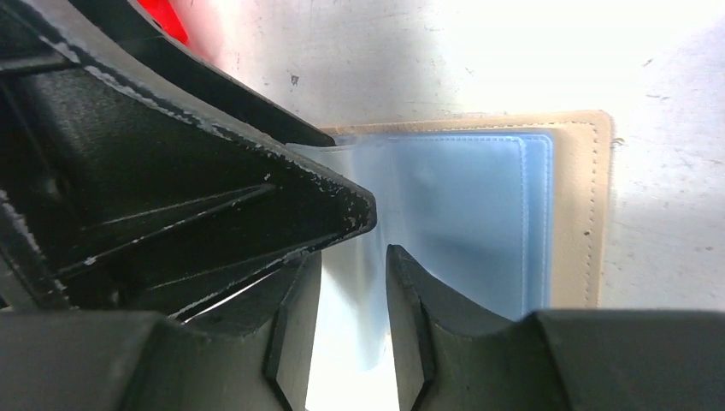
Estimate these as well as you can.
Not the pixel distance, the real one: how far is the spot at pixel 420,57 from the spot at pixel 63,241 in m?

0.119

Not the pixel distance, the real one: how far is the spot at pixel 196,306 from the spot at pixel 22,134 in m?

0.052

Not the pixel distance, the real one: how far is the spot at pixel 518,32 from the spot at pixel 492,163 in m?

0.041

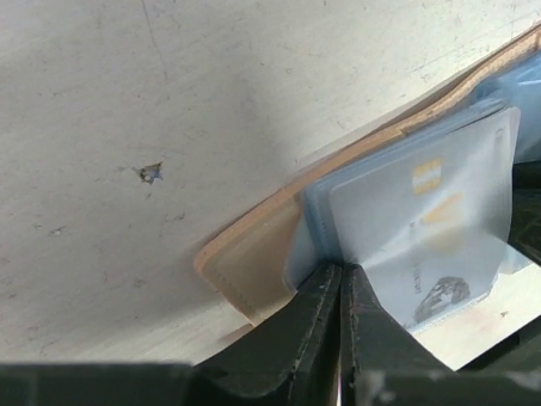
Not the pixel distance, the real one: how far is the spot at pixel 538,219 from the spot at pixel 210,250 in m?

0.091

Not the pixel distance, the real one: how far is the spot at pixel 104,277 from the spot at pixel 36,301 in m?

0.014

Not the pixel distance, the real one: how far is the spot at pixel 539,87 from the spot at pixel 220,17 in m?

0.088

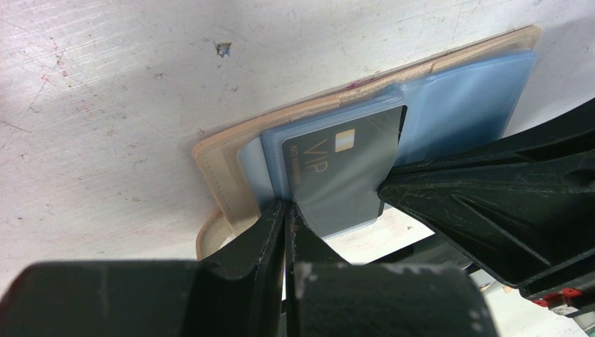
Not the pixel distance, the real one: how far is the spot at pixel 254,73 from the spot at pixel 132,28 in m?

0.037

Not the pixel distance, the real one: how far is the spot at pixel 56,126 from the spot at pixel 109,173 in m?

0.023

Not the pixel distance, the real one: how far is the spot at pixel 147,127 from the spot at pixel 555,190 in m?

0.152

